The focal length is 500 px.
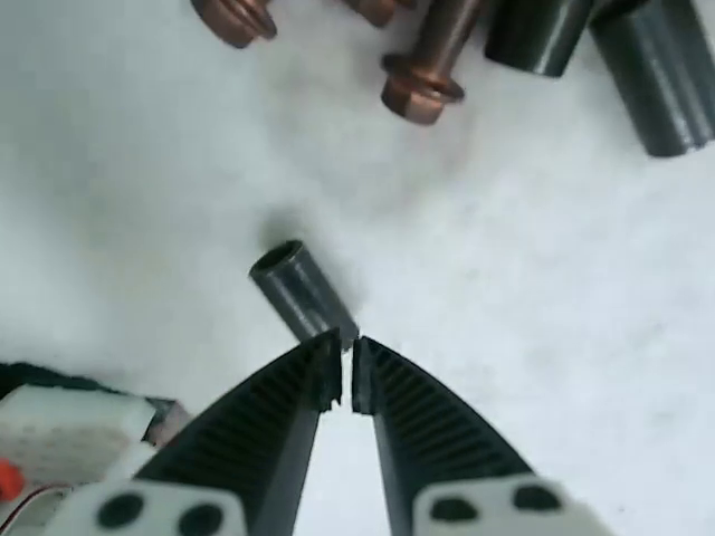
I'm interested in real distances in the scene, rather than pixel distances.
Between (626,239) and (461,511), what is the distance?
0.334 ft

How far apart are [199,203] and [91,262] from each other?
0.150 ft

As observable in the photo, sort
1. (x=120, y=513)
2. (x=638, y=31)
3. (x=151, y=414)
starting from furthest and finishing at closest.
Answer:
(x=151, y=414) > (x=638, y=31) > (x=120, y=513)

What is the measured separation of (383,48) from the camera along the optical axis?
125 millimetres

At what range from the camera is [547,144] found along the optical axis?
0.438 feet

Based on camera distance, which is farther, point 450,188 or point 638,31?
point 450,188

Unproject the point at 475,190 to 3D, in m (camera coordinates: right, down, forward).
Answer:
(0.030, -0.022, 0.141)

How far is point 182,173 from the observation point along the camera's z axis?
14.7 centimetres

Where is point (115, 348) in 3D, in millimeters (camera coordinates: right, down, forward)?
(-91, 29, 182)

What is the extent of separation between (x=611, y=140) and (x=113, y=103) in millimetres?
133

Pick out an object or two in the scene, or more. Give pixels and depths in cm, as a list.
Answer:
- lone sleeve (299, 290): 14.4 cm

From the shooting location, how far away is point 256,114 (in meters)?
0.137

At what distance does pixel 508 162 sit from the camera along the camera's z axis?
0.137m

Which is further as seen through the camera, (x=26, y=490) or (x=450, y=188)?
(x=26, y=490)

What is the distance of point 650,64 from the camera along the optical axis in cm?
10.7

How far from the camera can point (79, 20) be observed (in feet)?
0.411

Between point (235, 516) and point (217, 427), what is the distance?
0.023 m

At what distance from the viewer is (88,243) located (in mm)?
162
